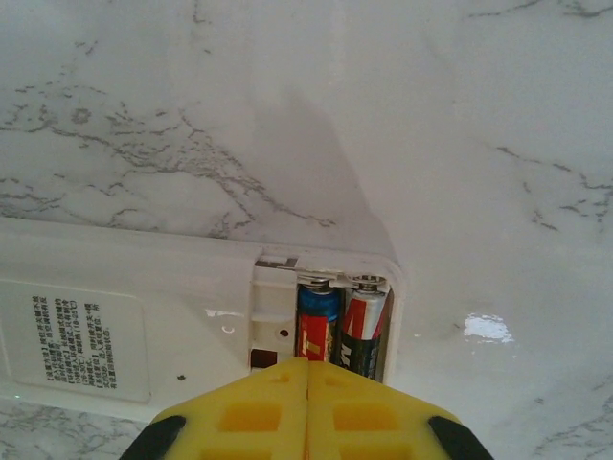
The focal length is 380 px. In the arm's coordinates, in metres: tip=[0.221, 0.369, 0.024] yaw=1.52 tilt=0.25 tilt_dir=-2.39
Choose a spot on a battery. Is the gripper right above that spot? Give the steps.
Battery: at (318, 299)
Spot straight below the gripper: (317, 349)
Gap right in the picture ≈ 0.002 m
Gap up in the picture ≈ 0.021 m
Picture right, in the arm's axes = (cos(yaw), sin(yaw)) = (cos(1.52), sin(1.52)) = (0.051, 0.999)
Picture up, in the arm's axes = (-sin(yaw), cos(yaw)) = (-0.999, 0.051)
Move = gap right × picture right + gap up × picture up = 0.002 × (0.051, 0.999) + 0.021 × (-0.999, 0.051) = (-0.021, 0.003) m
Goal = tip + move = (0.221, 0.369) + (-0.021, 0.003) = (0.200, 0.372) m
Distance to move = √((-0.021)² + 0.003²) = 0.021 m
Lined up (within 0.02 m)? 0.021 ≥ 0.02, so no
